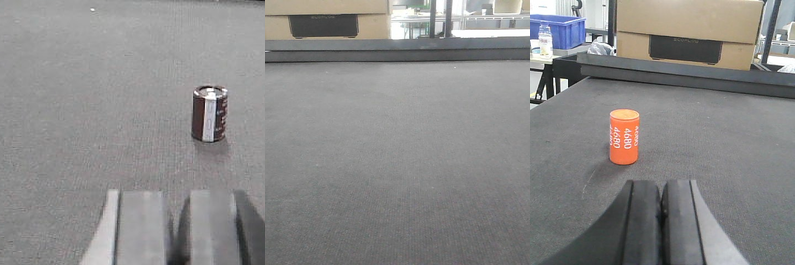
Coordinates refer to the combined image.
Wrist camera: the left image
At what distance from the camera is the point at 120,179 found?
0.416 m

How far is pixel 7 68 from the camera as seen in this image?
0.615 m

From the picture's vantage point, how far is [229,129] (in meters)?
0.496

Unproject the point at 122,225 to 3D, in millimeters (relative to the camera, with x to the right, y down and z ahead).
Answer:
(-2, 17, 102)

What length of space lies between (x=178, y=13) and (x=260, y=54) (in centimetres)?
19.6

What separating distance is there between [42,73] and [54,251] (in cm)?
29.9

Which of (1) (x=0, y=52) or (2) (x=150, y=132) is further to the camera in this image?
(1) (x=0, y=52)

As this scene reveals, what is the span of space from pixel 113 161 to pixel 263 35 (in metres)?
0.394

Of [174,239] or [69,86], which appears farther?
[69,86]

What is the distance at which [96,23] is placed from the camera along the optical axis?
0.770 m

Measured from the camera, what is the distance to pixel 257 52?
679 millimetres

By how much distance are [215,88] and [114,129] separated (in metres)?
0.101

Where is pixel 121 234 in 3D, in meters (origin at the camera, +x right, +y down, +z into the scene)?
(-0.002, 0.018, 0.100)

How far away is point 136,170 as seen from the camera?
431mm

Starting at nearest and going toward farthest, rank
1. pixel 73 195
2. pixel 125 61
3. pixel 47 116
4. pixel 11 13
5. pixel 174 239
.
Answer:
pixel 174 239, pixel 73 195, pixel 47 116, pixel 125 61, pixel 11 13

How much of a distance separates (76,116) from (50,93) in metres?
0.058

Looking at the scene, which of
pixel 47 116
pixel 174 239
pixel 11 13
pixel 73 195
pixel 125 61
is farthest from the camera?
pixel 11 13

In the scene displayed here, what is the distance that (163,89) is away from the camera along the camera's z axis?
0.574 metres

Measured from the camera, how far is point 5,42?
68.9 centimetres

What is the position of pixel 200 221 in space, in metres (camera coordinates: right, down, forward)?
(0.013, 0.017, 0.104)

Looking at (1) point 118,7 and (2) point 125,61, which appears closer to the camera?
(2) point 125,61

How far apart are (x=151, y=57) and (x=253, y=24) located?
0.217 metres

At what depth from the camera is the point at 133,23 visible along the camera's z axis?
2.542ft
